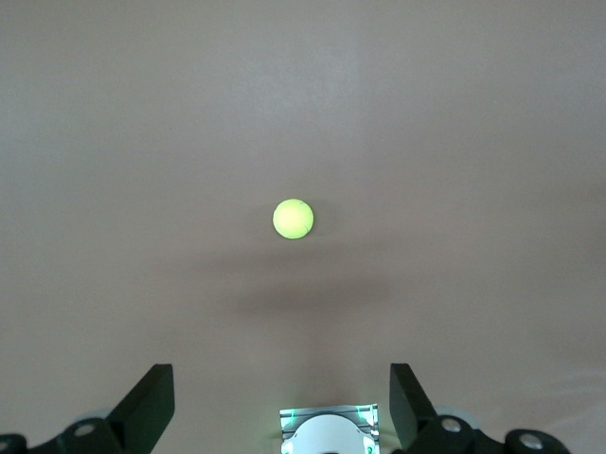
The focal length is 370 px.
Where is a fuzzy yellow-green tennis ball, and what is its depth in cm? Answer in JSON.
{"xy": [294, 215], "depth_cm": 59.0}
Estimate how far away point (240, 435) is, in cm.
72.2
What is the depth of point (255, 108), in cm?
59.0
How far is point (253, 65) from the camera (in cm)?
57.6
